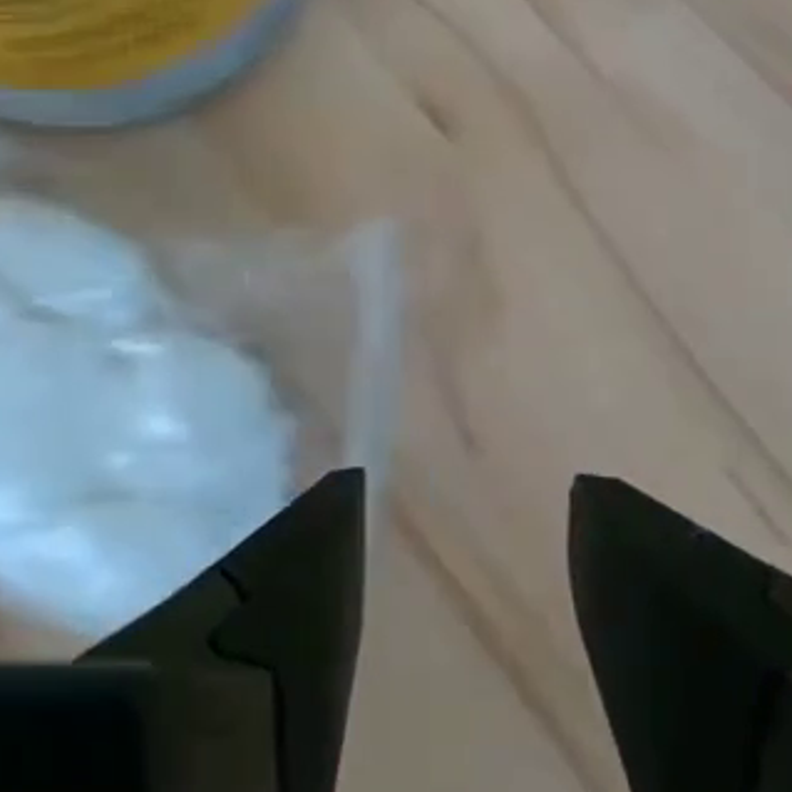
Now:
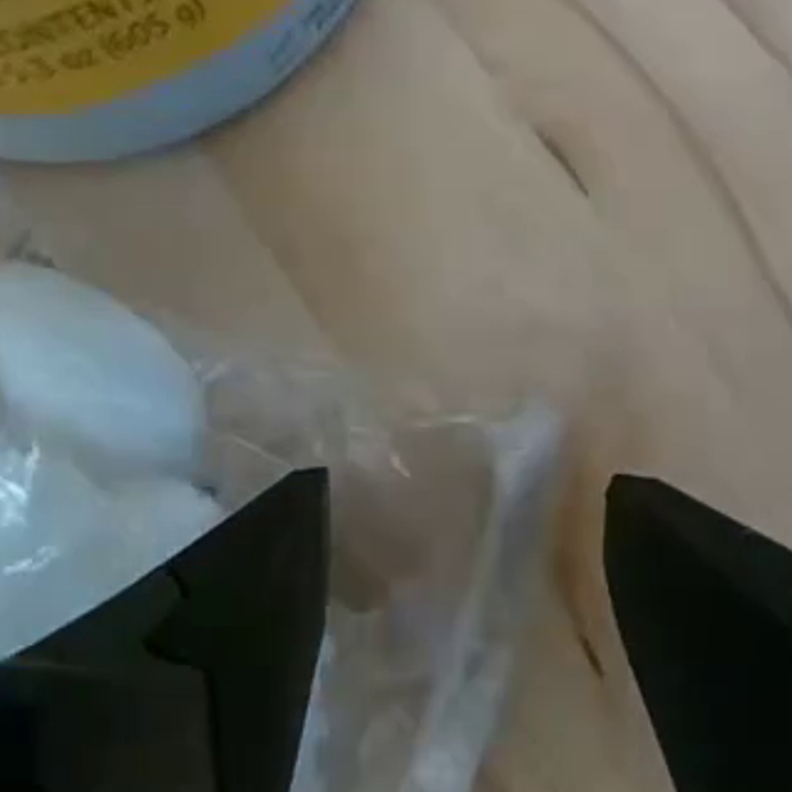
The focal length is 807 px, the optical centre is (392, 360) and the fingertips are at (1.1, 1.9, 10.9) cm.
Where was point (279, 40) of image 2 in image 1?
[245, 39]
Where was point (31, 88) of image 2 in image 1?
[81, 70]
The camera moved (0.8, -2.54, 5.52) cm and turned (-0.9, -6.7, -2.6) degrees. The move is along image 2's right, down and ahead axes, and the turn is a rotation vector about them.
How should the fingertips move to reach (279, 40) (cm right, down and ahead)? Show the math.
Match in image 1: (245, 39)
Lens distortion: small
Without the rotation = (245, 39) rotated by (0.9, 6.7, 2.6) degrees = (355, 24)
Disparity in x = 355 - 279 = 76 px
Pixels from centre = 355 - 392 = -37 px
Depth = (focal length * move right - pixels from centre * move ahead) / disparity = (807 * 0.8 - (-37) * 5.52) / 76 = (645.6 - (-204.24)) / 76 = 849.84 / 76 = 11.2 cm
Right of the camera = (x - centre x) * depth / focal length = (279 - 392) * 11.2 / 807 = -1.6 cm
Down from the camera = (y - centre y) * depth / focal length = (40 - 360) * 11.2 / 807 = -4.4 cm
From the fingertips = (right, down, depth) - fingertips = (-1.6, -4.4, 11.2) - (1.1, 1.9, 10.9) = (-2.7, -6.3, 0.3) cm
Between the fingers? no
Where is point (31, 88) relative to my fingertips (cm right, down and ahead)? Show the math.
Match in image 1: (81, 70)
Lens distortion: small
Without the rotation = (81, 70) rotated by (0.9, 6.7, 2.6) degrees = (197, 55)
Disparity in x = 197 - 31 = 166 px
Pixels from centre = 197 - 392 = -195 px
Depth = (focal length * move right - pixels from centre * move ahead) / disparity = (807 * 0.8 - (-195) * 5.52) / 166 = (645.6 - (-1076.4)) / 166 = 1722 / 166 = 10.4 cm
Right of the camera = (x - centre x) * depth / focal length = (31 - 392) * 10.4 / 807 = -4.7 cm
Down from the camera = (y - centre y) * depth / focal length = (88 - 360) * 10.4 / 807 = -3.5 cm
From the fingertips = (right, down, depth) - fingertips = (-4.7, -3.5, 10.4) - (1.1, 1.9, 10.9) = (-5.8, -5.4, -0.5) cm
Between the fingers? no
